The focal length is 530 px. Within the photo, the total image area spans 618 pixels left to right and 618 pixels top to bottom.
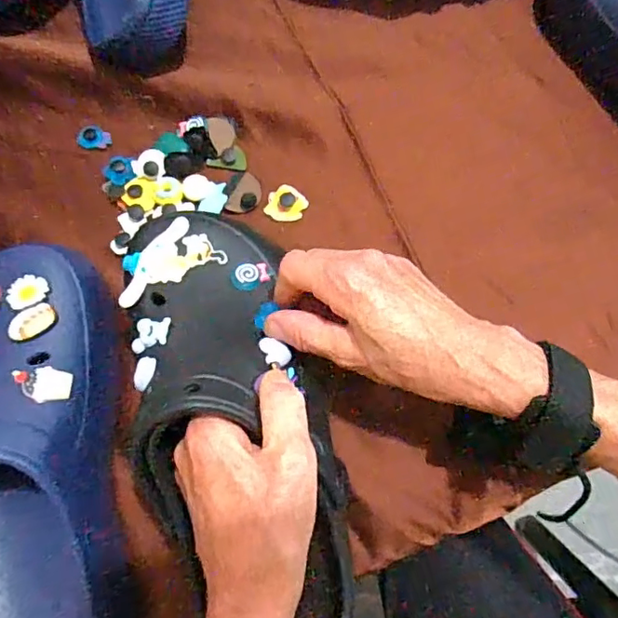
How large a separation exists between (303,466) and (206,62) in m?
0.343

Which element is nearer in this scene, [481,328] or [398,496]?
[481,328]

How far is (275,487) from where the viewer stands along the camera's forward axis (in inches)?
10.03

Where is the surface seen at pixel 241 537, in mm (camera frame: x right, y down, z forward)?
(-29, 100, 250)

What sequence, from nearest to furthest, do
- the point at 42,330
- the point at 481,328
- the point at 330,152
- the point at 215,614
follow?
the point at 215,614
the point at 481,328
the point at 42,330
the point at 330,152

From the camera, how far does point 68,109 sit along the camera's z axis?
0.434m

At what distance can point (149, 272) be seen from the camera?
1.106ft

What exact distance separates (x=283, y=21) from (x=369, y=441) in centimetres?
35.2

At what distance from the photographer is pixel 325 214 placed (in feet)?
1.311

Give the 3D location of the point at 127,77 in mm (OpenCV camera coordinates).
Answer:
(-148, -191, 431)

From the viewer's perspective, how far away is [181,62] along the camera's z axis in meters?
0.436

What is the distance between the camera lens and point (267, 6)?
0.443 meters

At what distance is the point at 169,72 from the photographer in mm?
432

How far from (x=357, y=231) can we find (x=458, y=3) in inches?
8.81

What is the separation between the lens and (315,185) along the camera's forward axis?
1.329ft

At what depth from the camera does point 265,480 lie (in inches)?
10.03

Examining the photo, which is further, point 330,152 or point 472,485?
point 330,152

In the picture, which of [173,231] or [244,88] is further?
[244,88]

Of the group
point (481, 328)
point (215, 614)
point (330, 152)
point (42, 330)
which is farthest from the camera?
point (330, 152)

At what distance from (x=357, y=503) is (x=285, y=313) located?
134 millimetres

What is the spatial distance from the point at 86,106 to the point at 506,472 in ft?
1.382

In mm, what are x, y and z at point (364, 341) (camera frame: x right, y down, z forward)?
(30, 16, 280)

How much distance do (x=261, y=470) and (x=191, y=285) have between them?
0.129m
